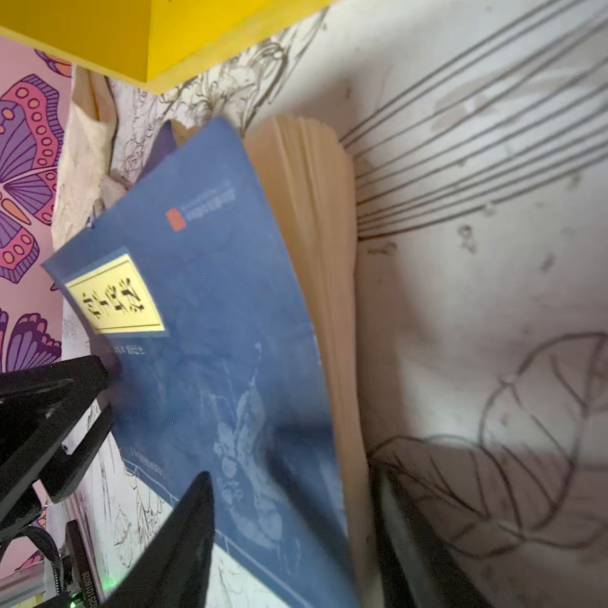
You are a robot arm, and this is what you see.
**The blue book at pixel (177,279): left or right of the hand?**
left

**Homework: in the wrist camera image, how far above or below the gripper axis is the yellow label at pixel (110,292) in millimetres? Positive means up.**
+21

**how far left-right is the yellow label at pixel (110,292) relative to the hand
Use millimetres. Use signs: + is right.**
-78

**How much more forward travel do the fingers need to be level with the yellow label at pixel (110,292) in millimetres?**
75

